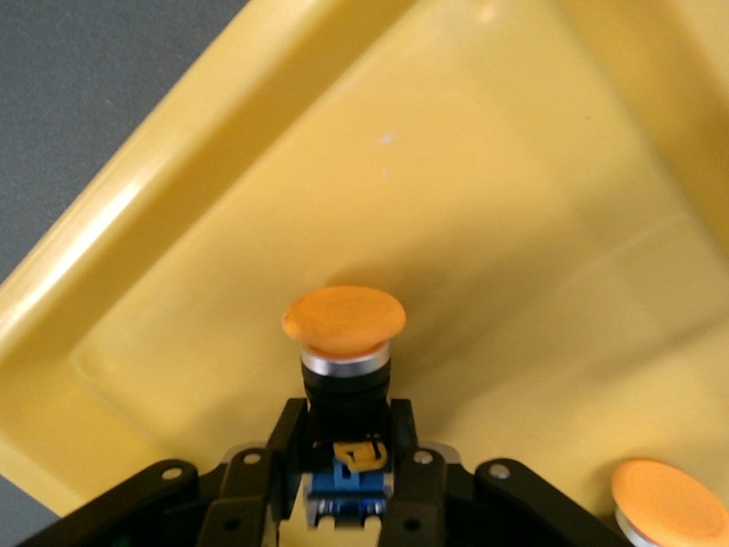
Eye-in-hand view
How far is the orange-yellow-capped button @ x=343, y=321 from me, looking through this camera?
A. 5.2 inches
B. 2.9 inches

A. 5.2 inches

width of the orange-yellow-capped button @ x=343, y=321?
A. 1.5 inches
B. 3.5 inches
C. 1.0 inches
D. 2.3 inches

A. 1.5 inches

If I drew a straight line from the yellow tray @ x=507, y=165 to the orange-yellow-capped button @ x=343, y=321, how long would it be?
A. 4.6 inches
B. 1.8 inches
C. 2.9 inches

C. 2.9 inches

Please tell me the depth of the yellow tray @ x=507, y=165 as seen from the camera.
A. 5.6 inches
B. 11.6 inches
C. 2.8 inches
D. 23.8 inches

A. 5.6 inches

